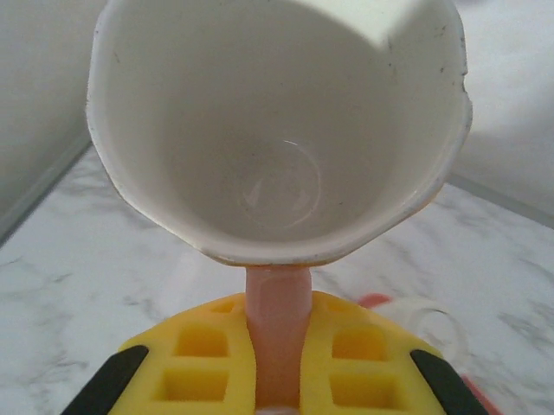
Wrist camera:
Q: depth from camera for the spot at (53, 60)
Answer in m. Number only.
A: 0.373
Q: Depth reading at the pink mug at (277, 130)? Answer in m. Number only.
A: 0.129
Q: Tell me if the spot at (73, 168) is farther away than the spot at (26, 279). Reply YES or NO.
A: YES
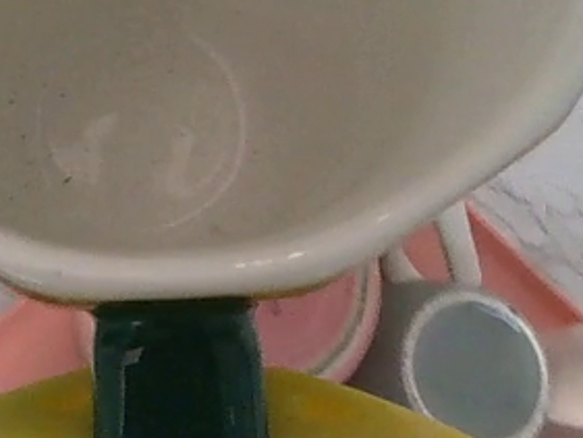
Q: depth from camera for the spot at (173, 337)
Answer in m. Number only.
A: 0.070
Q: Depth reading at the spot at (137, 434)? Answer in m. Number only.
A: 0.068
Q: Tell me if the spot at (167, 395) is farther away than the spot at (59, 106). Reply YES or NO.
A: NO
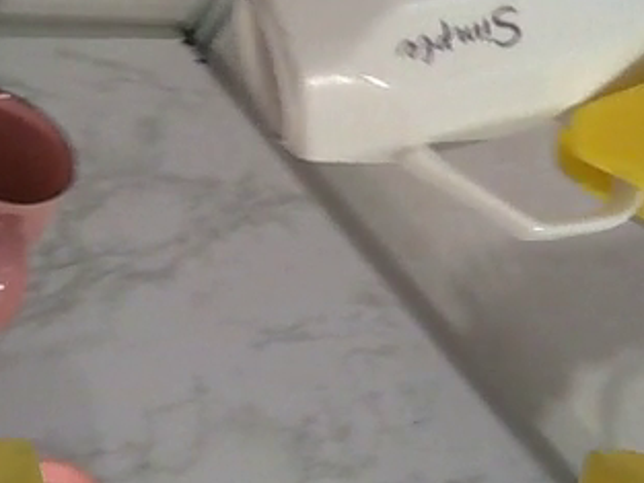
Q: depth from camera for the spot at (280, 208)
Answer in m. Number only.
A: 0.749
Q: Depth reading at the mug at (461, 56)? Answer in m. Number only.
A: 0.219
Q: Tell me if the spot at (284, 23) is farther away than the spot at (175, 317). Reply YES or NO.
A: NO
